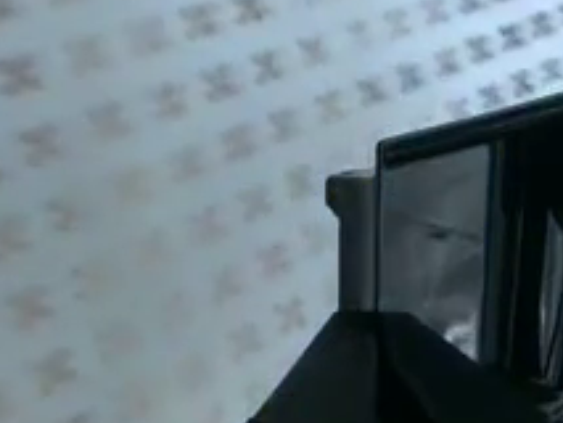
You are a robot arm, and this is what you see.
At what distance from the camera does the small glossy black square dish at [500, 244] appear? (Unit: metres) Number only. 0.139
How far would I have to move to get from the spot at [405, 226] to the small glossy black square dish at [500, 244] in a straight line? (Unit: metres) Number only. 0.022
From this vantage point, how far off is the spot at [210, 421]? (Unit: metres) Number only. 0.156
In this picture, how far from the camera is the spot at [545, 358]? (Unit: metres) Number only. 0.149
Does the gap between the lens and the spot at [455, 104] exceed 0.12 meters? yes
